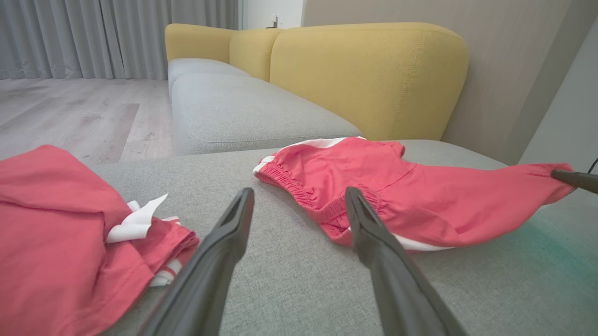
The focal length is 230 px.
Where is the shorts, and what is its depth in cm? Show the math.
Pixel: (397, 191)
Edge pixels: (259, 180), (534, 212)
Apparent span = sqrt((534 - 259)**2 + (212 - 180)**2) = 277 px
Real span ~ 30.6 cm
Depth = focal length * real span / apparent span = 230 * 30.6 / 277 = 25.4 cm
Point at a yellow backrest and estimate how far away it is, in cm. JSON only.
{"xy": [368, 74], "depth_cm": 77.6}
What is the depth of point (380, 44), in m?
0.729
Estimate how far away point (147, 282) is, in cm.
14.6
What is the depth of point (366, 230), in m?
0.080
